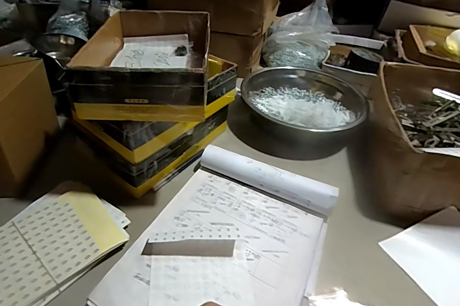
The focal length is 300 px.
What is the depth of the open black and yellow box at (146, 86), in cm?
47.5
